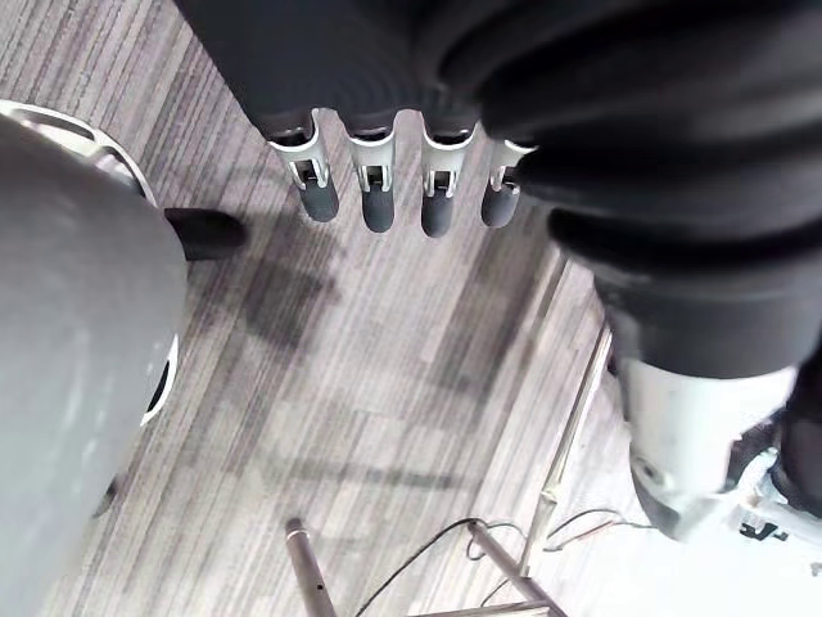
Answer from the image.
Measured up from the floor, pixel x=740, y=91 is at sixty centimetres.
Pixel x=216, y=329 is zero centimetres above the floor.
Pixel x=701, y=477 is fifty-seven centimetres above the floor.
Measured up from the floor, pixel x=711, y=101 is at sixty centimetres.
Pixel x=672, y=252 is fifty-eight centimetres above the floor.
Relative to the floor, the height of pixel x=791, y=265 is fifty-nine centimetres.
